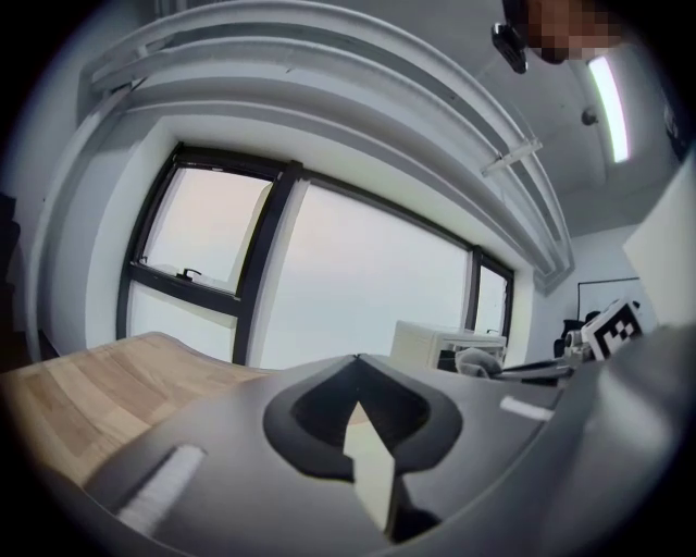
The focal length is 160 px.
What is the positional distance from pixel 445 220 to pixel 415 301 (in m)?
0.67

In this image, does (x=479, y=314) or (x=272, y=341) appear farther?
(x=479, y=314)

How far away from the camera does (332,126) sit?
0.68 metres

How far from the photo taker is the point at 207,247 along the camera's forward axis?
75.7 cm

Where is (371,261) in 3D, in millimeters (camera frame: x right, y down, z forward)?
(136, -97, 1040)

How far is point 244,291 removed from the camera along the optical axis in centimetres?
71.8

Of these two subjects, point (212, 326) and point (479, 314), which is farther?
point (479, 314)

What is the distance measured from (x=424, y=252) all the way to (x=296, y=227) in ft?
3.07

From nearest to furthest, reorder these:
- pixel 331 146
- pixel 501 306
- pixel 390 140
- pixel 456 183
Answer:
pixel 331 146
pixel 390 140
pixel 456 183
pixel 501 306

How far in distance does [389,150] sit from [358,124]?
231mm

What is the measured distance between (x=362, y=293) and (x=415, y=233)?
2.084 ft

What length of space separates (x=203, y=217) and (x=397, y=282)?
1.29 m

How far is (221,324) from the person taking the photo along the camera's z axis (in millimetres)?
715

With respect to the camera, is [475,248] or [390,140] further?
[475,248]

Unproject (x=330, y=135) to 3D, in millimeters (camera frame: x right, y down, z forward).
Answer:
(-100, -708, 666)

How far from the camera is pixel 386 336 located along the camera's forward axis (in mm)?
1011

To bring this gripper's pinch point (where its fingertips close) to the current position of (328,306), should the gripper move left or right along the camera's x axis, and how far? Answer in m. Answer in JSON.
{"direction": "left", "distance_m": 0.131}

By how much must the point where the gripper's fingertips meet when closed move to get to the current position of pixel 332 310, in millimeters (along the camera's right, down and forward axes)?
(-112, 144, 825)

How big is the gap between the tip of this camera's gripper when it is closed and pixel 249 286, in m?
0.80

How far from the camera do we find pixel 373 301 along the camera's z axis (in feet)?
3.32

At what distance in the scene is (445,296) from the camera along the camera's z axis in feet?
3.99

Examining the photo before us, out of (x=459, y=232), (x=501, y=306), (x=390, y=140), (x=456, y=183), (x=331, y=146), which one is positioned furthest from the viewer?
(x=501, y=306)

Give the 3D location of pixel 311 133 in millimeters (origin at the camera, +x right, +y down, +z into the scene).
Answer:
(-187, -697, 634)

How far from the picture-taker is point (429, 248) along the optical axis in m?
1.21

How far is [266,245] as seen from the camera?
767mm

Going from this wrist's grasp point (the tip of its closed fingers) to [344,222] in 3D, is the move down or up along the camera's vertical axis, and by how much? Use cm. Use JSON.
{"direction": "up", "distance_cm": 40.1}

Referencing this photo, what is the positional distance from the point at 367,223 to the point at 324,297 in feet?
1.84
